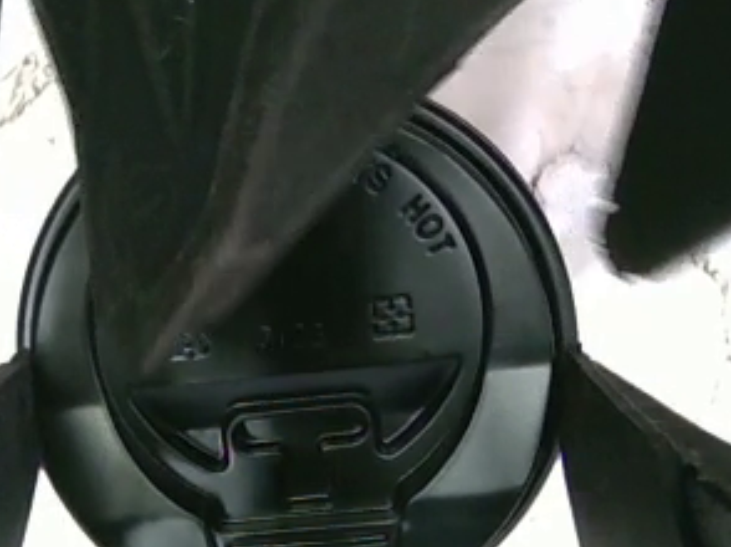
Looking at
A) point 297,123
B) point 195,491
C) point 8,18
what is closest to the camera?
point 297,123

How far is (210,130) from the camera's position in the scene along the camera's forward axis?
0.249 ft

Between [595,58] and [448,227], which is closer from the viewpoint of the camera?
[448,227]

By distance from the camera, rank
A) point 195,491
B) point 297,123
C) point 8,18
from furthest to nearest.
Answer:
point 8,18
point 195,491
point 297,123

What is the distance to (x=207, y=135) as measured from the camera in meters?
0.077

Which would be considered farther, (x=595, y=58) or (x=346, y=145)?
(x=595, y=58)

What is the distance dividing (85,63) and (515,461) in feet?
0.289

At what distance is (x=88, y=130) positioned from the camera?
9.5 centimetres

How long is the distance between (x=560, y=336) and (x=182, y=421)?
0.191ft

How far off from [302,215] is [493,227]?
0.072 meters

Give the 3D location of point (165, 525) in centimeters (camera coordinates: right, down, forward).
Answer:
(-3.0, 3.7, 14.4)

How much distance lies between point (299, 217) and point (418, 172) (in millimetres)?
68

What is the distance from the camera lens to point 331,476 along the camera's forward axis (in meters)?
0.145

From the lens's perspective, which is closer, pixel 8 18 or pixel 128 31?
pixel 128 31

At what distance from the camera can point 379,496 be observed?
0.145 metres

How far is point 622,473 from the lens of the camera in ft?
0.390

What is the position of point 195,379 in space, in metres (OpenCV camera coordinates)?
(-0.025, 0.016, 0.144)

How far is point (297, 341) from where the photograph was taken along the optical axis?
144mm

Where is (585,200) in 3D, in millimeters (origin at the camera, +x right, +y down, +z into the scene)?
(59, -20, 263)

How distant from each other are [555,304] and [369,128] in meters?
0.087

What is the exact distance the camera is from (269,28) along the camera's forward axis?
0.197 ft

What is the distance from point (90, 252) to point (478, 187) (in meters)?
0.064

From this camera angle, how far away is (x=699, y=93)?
151 millimetres
